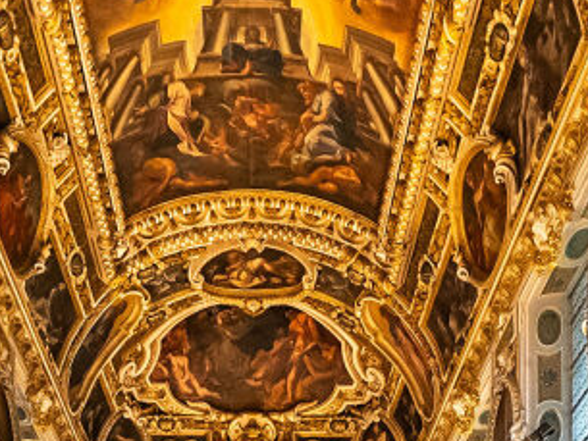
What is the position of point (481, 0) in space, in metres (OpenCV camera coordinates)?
(2.34, -2.74, 19.45)

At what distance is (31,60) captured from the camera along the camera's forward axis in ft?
68.2

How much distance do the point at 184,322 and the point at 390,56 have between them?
14391 millimetres

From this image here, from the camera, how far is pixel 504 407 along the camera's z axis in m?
23.2

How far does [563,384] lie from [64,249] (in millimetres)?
9897

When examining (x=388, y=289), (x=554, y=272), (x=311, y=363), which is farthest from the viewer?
(x=311, y=363)

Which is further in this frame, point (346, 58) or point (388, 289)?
point (388, 289)

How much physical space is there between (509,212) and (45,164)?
22.9 ft

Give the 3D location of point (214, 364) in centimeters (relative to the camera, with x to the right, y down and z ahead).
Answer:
(-192, 351, 3714)

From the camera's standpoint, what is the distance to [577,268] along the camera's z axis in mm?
19802

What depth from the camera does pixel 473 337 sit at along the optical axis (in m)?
24.4

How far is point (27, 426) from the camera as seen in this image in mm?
26874

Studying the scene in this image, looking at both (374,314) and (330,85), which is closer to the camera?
(330,85)

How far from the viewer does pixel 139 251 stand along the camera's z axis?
98.4 feet

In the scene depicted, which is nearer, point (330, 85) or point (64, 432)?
point (330, 85)

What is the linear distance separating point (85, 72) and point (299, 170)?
7.12m

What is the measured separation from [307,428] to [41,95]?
1823 cm

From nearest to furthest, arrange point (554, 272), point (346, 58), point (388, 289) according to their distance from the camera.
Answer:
1. point (554, 272)
2. point (346, 58)
3. point (388, 289)

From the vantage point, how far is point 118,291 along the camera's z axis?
3059 centimetres

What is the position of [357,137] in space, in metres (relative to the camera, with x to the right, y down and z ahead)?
(1.09, -1.42, 26.50)

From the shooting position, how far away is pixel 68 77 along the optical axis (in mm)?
22006

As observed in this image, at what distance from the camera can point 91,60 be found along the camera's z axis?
22.5 meters

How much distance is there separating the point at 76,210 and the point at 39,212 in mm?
2552
